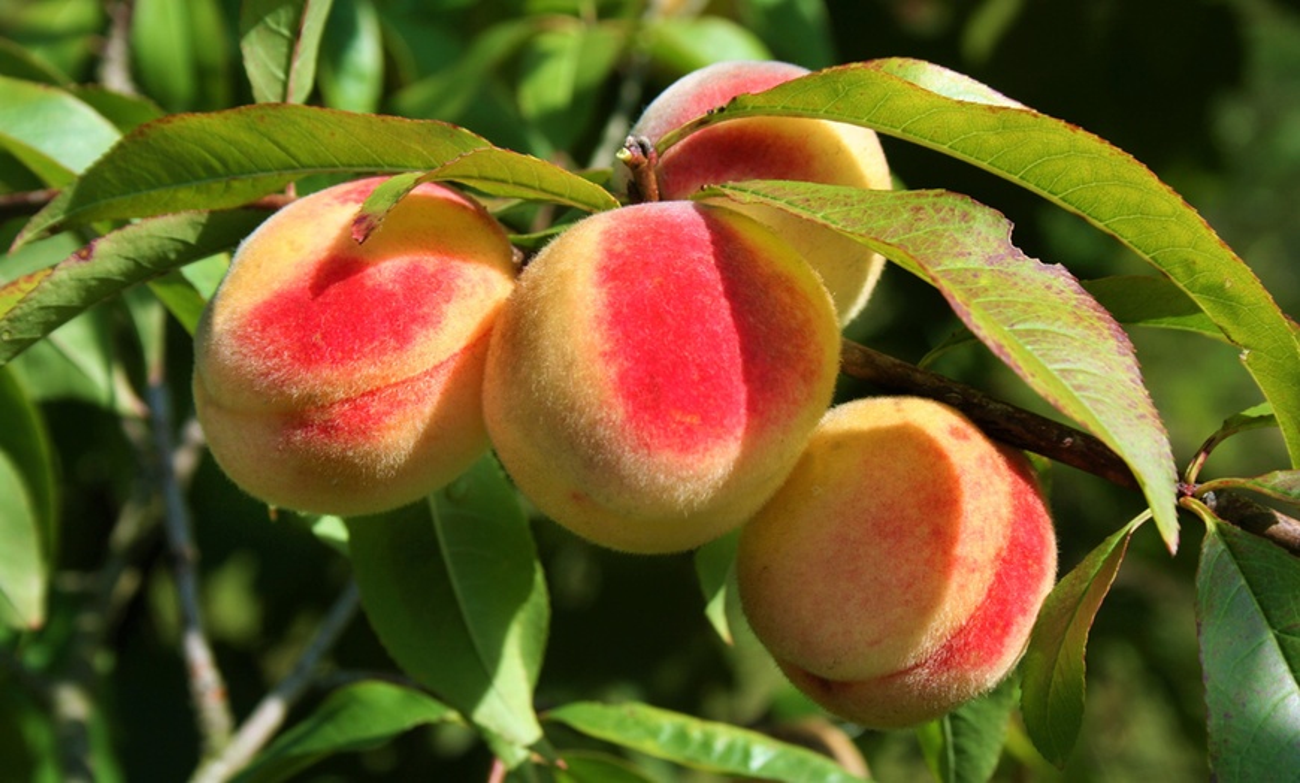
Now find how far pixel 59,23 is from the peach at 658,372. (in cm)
Roughly 42.6 centimeters in a straight line.

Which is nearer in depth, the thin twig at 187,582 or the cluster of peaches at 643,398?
The cluster of peaches, I think.

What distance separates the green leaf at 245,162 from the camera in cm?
The camera is 35.6 centimeters from the green leaf at 245,162.

